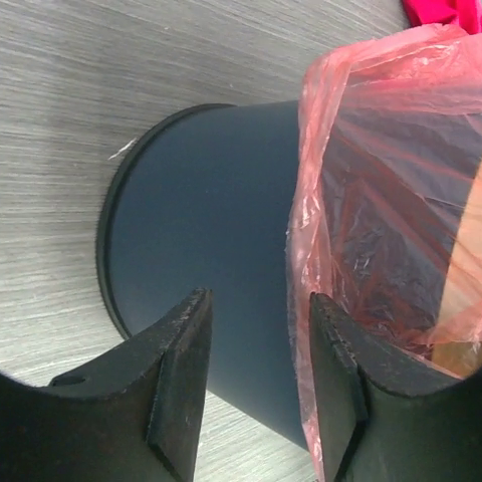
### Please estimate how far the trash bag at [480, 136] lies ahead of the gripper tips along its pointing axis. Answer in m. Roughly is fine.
The trash bag at [480, 136]: 0.04 m.

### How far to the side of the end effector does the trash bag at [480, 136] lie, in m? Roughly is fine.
Looks like 0.07 m to the right.

